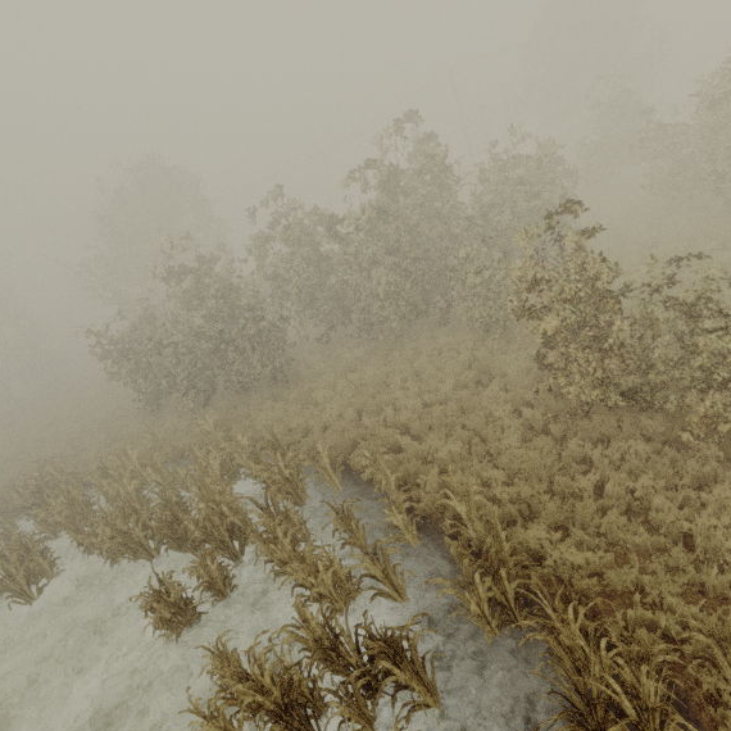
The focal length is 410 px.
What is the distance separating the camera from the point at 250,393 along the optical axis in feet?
55.1

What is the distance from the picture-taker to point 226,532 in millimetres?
9254

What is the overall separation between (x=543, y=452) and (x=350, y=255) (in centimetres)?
1008

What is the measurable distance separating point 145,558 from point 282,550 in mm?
5415

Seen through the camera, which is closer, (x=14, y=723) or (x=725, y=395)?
(x=725, y=395)

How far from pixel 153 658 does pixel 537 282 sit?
10.6 meters

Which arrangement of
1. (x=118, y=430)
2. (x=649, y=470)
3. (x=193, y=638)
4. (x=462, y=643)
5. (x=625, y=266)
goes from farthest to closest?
(x=118, y=430)
(x=625, y=266)
(x=193, y=638)
(x=649, y=470)
(x=462, y=643)

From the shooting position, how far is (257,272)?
1707 centimetres

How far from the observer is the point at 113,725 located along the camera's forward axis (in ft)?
25.5

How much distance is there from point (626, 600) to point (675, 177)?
19729mm

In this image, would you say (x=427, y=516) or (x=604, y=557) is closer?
(x=604, y=557)

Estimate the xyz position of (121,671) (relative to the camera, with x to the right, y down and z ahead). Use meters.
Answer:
(-5.10, 6.34, 8.68)

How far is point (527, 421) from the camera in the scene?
982 centimetres

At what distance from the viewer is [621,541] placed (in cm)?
650

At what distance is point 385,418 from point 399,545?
3967 mm

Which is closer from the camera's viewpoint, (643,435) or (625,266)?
(643,435)

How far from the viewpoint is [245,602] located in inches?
347

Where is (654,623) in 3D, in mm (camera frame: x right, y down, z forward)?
(3711, 3305, 5542)

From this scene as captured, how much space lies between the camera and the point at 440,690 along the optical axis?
601 cm

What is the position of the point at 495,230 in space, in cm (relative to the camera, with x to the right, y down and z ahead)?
(497, -523, 1567)

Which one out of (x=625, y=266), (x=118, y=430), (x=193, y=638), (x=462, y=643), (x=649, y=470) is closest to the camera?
(x=462, y=643)

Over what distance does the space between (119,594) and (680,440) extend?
43.5 ft
